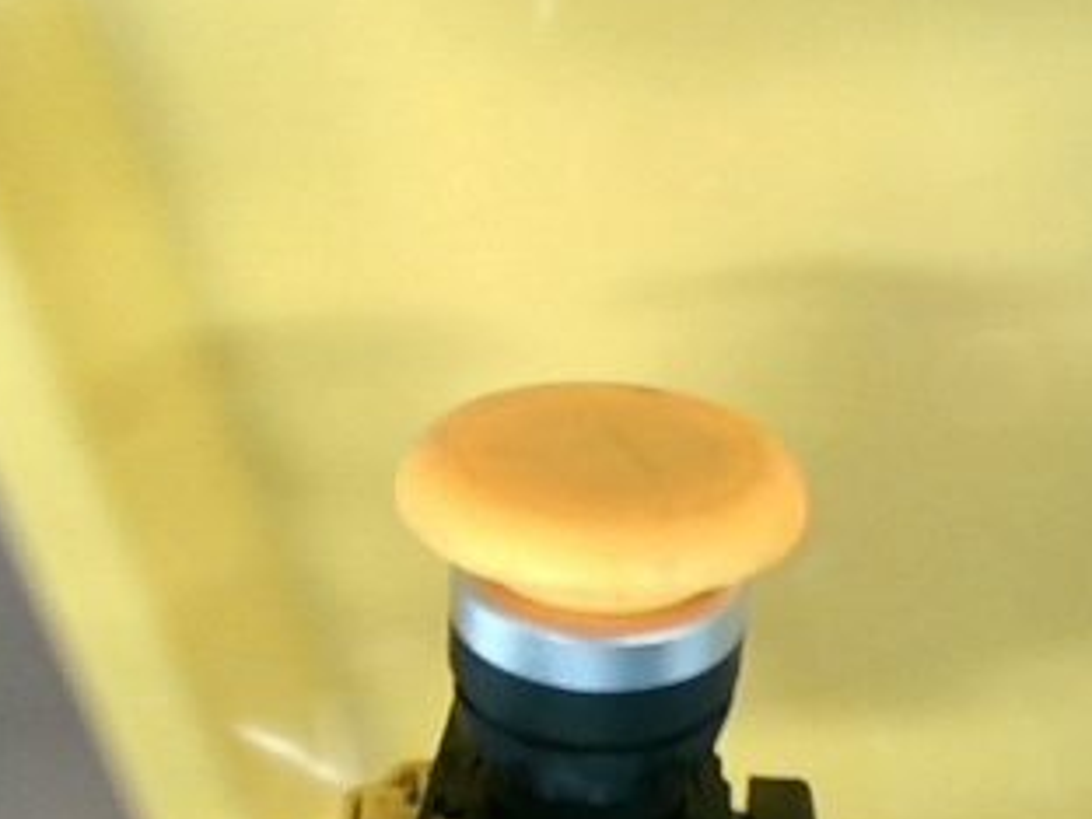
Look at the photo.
**Question:** For a two-finger grasp, how wide is the orange-yellow-capped button at (589,498)? (in millimeters) Tell me briefly.
**Answer:** Something like 39 mm.

**Question:** What's the z-distance of the orange-yellow-capped button at (589,498) from the camera? (in millimeters) Tell me briefly.
**Answer:** 127 mm.

